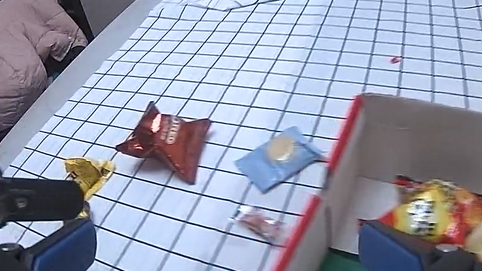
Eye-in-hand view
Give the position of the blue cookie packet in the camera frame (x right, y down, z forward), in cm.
(5.3, 3.3, 44.7)
